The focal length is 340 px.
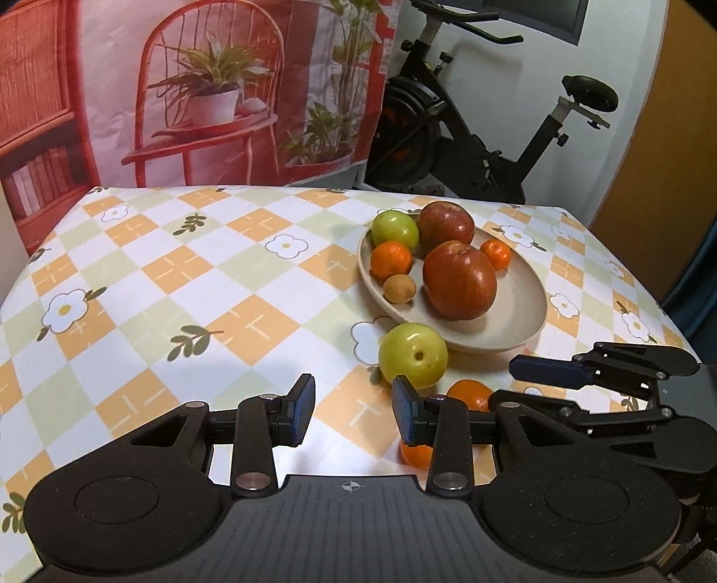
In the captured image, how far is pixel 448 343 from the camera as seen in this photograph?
0.244 metres

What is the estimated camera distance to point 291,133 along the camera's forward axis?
35.97 inches

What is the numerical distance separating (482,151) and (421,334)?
3.202 feet

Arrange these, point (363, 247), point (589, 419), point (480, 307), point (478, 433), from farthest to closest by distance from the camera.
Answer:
point (363, 247)
point (480, 307)
point (589, 419)
point (478, 433)

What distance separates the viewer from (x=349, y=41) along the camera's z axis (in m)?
0.830

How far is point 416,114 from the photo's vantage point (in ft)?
3.742

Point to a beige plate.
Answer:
(516, 322)

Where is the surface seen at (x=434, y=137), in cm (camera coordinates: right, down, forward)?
(33.0, -65.3, 117.8)

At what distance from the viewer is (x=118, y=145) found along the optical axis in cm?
51.7

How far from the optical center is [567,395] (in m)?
0.245

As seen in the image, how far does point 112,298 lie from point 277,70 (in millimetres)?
783

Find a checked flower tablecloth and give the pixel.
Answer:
[179, 291]

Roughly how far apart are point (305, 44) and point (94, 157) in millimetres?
634

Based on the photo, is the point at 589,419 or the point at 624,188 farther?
the point at 624,188

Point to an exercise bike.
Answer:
(471, 147)

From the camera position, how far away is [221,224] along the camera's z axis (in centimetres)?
35.2

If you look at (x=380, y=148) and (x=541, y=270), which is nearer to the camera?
(x=541, y=270)

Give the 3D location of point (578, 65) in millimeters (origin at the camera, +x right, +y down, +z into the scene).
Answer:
(910, -951, 841)

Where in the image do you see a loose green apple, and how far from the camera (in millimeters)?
(412,354), 210 millimeters

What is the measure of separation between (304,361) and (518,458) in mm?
192

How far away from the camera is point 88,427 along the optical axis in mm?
167
